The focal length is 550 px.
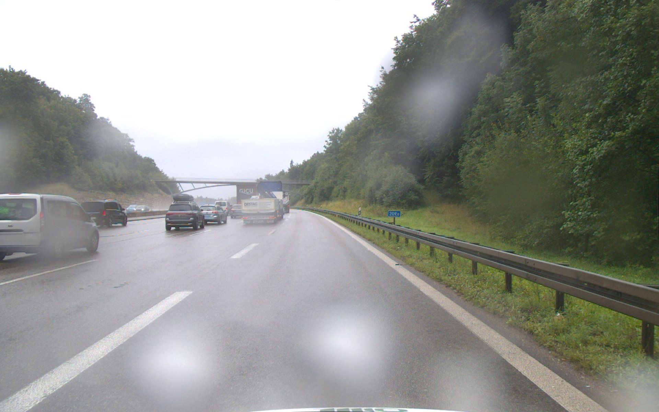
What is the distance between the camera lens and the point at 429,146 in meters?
61.6

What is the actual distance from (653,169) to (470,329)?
538 inches

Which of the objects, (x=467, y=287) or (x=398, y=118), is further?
(x=398, y=118)

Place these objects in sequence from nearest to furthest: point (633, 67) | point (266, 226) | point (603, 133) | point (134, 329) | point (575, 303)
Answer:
point (134, 329) → point (575, 303) → point (633, 67) → point (603, 133) → point (266, 226)

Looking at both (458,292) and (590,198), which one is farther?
(590,198)

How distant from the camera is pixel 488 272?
36.3 ft

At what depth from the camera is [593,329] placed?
6.38 meters

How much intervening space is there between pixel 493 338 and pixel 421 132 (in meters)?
61.0

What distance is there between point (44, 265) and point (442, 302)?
11.3m

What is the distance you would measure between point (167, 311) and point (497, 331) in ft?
14.7

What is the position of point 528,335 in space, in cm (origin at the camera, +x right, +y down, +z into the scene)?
(229, 149, 655)

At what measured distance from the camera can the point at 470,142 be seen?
45752 millimetres

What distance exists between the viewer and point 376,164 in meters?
70.1

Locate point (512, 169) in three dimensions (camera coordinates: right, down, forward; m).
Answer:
(7.78, -1.39, 24.25)

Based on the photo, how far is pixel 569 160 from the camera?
17.9 metres

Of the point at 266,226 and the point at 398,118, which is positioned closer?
the point at 266,226

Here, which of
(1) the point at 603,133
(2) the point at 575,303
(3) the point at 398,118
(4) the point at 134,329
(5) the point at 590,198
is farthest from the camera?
(3) the point at 398,118

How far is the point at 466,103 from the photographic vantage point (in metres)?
47.7

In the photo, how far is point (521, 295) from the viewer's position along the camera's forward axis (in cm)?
829

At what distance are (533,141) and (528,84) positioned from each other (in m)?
13.1

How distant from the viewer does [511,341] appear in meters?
6.25

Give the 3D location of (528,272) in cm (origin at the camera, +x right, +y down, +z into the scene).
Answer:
(270, 93, 772)

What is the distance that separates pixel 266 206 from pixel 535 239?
86.5ft
